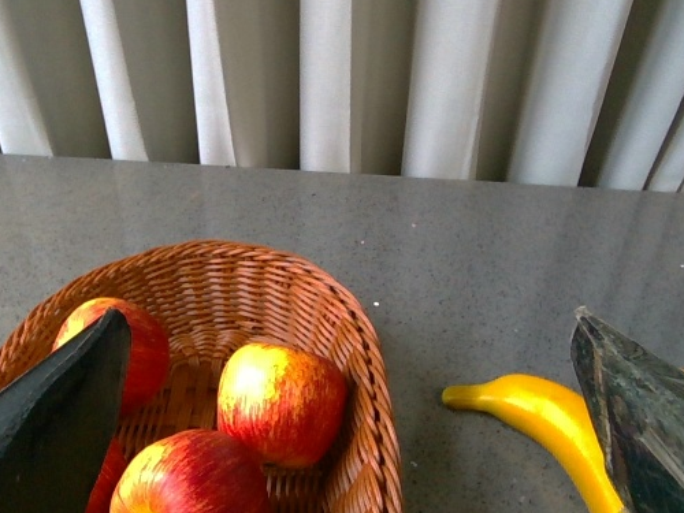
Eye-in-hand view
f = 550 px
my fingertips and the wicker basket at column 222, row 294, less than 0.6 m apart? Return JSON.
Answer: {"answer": true}
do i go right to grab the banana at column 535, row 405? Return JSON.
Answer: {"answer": true}
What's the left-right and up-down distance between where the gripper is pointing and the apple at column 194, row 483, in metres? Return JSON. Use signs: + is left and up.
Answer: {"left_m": 0.053, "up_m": -0.151}
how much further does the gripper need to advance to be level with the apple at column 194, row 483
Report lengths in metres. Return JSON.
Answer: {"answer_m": 0.070}
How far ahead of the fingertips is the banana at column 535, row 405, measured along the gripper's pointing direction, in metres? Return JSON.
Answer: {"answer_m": 0.165}
